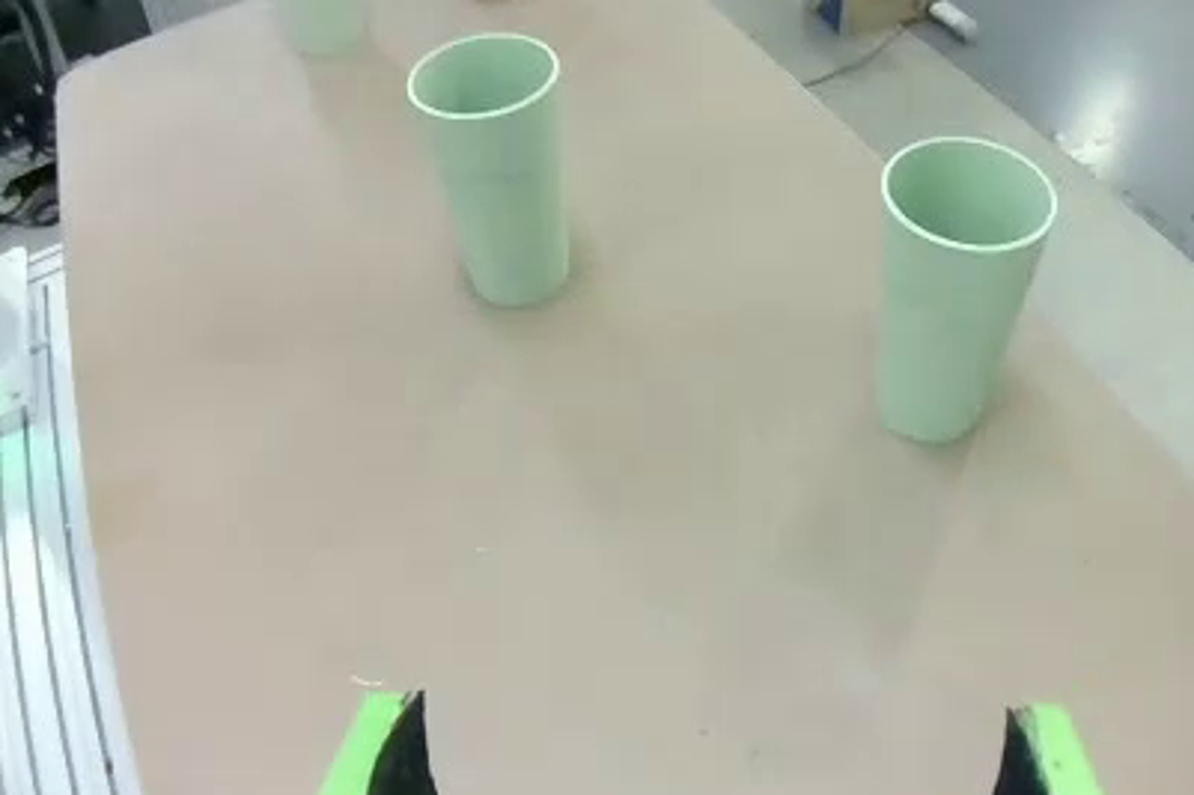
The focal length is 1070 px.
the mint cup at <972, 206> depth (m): 0.546
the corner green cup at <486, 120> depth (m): 0.569
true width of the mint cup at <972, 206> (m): 0.071
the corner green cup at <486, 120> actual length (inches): 6.7
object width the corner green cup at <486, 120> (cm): 7.0
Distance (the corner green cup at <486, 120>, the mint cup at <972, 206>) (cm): 26.7
